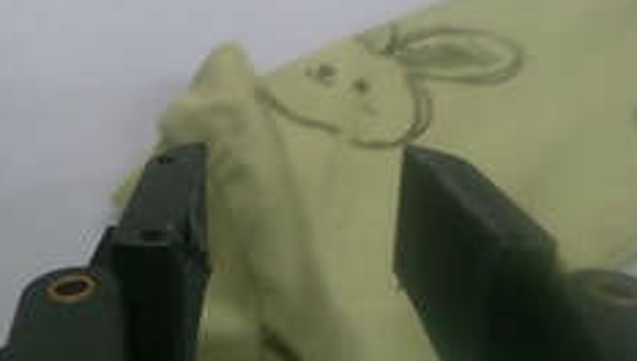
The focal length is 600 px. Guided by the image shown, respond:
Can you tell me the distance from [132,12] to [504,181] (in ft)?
0.398

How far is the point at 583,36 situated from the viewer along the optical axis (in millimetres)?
215

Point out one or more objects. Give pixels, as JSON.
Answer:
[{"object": "rumpled sleeve cuff", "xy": [266, 170]}]

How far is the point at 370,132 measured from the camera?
17.1 centimetres

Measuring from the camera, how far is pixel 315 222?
144 millimetres

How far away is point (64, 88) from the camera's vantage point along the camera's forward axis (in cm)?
15.8

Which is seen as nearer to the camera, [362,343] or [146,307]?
[146,307]

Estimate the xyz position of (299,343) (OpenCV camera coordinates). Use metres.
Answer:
(-0.004, 0.028, 0.103)

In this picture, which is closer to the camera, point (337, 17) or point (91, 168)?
point (91, 168)

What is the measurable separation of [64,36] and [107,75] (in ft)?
0.068

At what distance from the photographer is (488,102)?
18.8 centimetres

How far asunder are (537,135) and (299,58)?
7.4cm

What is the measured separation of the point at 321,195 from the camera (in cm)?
15.2

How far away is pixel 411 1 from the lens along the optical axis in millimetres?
212

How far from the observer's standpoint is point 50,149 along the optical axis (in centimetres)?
14.5

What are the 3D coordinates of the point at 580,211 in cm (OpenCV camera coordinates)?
(6.9, 0.8, 16.8)

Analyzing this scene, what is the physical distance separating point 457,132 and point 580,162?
0.036 m

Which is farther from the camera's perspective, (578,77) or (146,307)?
(578,77)
